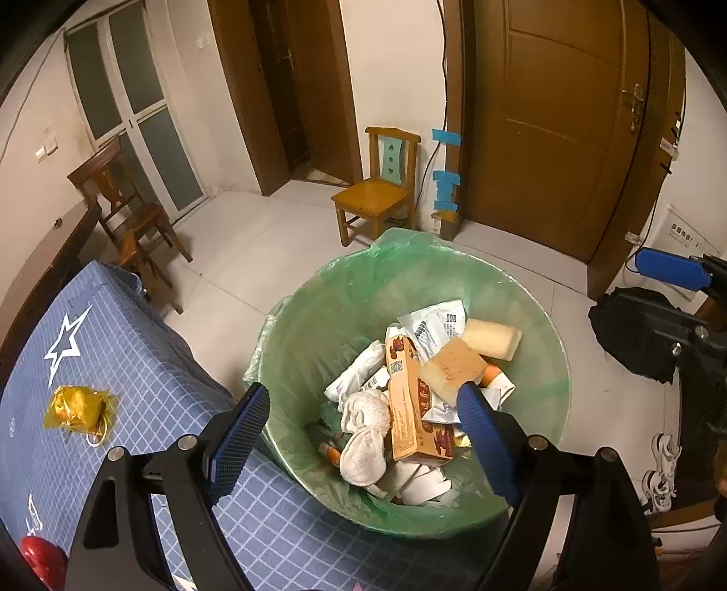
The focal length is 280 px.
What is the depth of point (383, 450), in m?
0.217
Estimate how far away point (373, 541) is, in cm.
11.8
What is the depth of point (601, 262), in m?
0.921
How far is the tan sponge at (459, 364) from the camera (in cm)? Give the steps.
Physical size ≈ 4.6 cm
Endpoints: (432, 391), (476, 350)
Size in the image = √((476 − 432)² + (391 − 350)²) = 60 px
Depth = focal length × physical size / size in the image = 280 × 4.6 / 60 = 21.5 cm
